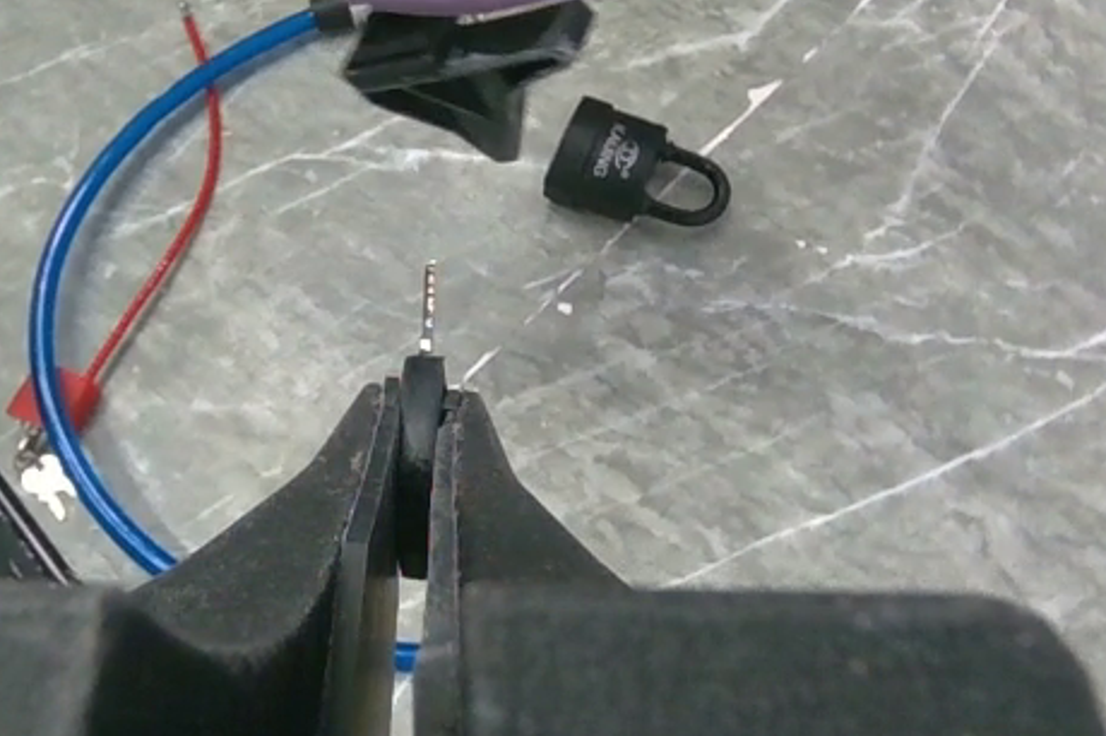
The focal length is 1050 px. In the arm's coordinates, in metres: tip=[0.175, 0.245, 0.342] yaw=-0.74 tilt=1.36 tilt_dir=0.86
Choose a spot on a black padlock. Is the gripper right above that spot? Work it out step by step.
Black padlock: pixel (611, 155)
Where the gripper would land: (559, 688)
Gap right in the picture ~ 0.037 m
Gap up in the picture ~ 0.245 m
Picture right, in the arm's axes = (cos(yaw), sin(yaw)) = (cos(-0.74), sin(-0.74)) = (0.738, -0.674)
Picture up, in the arm's axes = (-sin(yaw), cos(yaw)) = (0.674, 0.738)
Move = gap right * picture right + gap up * picture up = 0.037 * (0.738, -0.674) + 0.245 * (0.674, 0.738) = (0.192, 0.156) m
New position = tip + move = (0.175, 0.245) + (0.192, 0.156) = (0.367, 0.401) m
Distance to move = sqrt(0.192**2 + 0.156**2) = 0.247 m
Lined up (within 0.02 m)? 0.247 >= 0.02, so no
